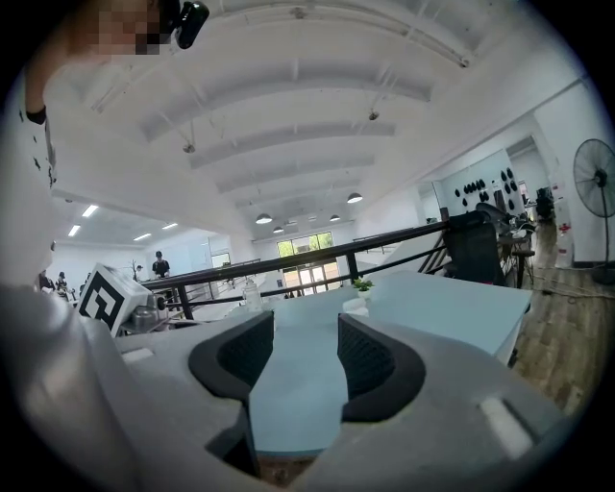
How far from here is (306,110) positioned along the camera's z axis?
2.352m

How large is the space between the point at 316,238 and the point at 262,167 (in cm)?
398.3

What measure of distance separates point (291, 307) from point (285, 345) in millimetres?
318

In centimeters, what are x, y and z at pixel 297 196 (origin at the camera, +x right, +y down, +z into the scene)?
(-29.0, -176.5, 549.2)

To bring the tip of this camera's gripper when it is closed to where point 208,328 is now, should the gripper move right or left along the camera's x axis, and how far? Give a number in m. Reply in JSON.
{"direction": "left", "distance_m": 0.041}

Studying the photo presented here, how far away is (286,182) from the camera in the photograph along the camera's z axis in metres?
4.666

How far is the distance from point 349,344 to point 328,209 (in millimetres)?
7061

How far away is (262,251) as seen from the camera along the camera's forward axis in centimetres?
656.4

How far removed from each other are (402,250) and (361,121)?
3.150 metres

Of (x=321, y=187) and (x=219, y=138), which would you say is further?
(x=321, y=187)

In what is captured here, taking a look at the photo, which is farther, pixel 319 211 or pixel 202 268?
pixel 319 211

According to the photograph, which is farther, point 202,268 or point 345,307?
point 202,268

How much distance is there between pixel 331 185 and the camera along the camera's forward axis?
537.2 centimetres

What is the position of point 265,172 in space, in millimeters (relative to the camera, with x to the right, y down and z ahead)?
(-1195, -2120, 4108)

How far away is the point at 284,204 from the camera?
6.023 m

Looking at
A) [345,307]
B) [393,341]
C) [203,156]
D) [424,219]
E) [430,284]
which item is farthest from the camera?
[424,219]

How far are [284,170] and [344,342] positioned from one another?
15.686 feet

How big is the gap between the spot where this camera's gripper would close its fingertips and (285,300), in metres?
0.833

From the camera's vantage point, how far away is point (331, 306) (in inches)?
25.90

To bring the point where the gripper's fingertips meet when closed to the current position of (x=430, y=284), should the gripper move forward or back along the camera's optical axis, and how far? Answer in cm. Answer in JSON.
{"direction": "forward", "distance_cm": 44.4}

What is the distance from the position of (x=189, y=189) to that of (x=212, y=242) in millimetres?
2375

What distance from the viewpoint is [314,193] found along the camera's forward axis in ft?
18.123

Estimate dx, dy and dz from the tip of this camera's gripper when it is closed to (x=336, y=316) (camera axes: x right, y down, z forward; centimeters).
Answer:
(13.6, 24.9, 43.4)

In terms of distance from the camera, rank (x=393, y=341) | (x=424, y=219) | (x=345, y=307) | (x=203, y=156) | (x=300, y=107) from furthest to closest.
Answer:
(x=424, y=219)
(x=203, y=156)
(x=300, y=107)
(x=345, y=307)
(x=393, y=341)

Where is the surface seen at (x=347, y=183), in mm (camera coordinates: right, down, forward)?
(1684, -2331, 5395)

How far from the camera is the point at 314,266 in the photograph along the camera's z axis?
6.857 metres

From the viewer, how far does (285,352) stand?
374 millimetres
